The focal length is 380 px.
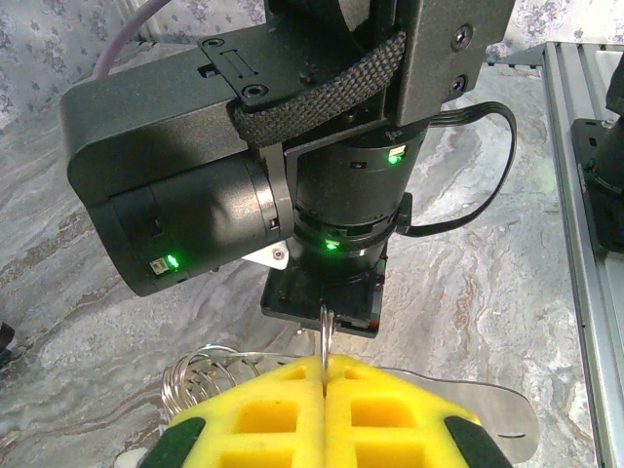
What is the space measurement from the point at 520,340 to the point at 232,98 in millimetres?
281

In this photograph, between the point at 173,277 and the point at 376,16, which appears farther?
the point at 173,277

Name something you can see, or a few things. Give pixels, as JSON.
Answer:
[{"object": "pale band", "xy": [492, 415]}]

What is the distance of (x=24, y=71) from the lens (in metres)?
0.57

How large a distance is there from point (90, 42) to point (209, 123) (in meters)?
0.74

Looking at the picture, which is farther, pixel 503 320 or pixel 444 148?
pixel 444 148

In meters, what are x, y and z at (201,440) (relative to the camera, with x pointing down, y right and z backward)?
(0.032, -0.018, -0.059)

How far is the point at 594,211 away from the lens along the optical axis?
0.35m

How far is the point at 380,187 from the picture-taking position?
0.15 m

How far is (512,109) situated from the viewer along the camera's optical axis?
478 mm

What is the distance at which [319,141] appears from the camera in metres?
0.13

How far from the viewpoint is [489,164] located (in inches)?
16.36

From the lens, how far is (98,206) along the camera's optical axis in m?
0.11

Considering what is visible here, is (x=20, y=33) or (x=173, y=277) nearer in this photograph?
(x=173, y=277)

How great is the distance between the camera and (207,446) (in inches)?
2.26

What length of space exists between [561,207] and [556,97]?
19.7cm

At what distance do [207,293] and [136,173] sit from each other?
24.5 cm

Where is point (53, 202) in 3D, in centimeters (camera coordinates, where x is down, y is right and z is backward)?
(-3.7, -30.1, -43.2)
